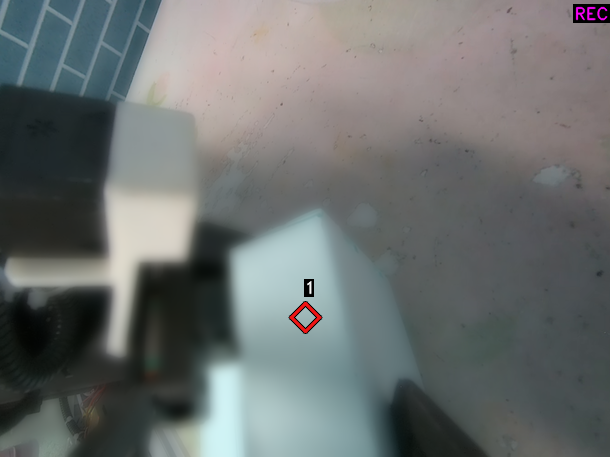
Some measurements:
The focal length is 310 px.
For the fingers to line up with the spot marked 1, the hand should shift 13 mm to the right.
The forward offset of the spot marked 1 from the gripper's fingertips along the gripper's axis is 13 mm.
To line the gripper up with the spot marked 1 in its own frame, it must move 19 mm up.
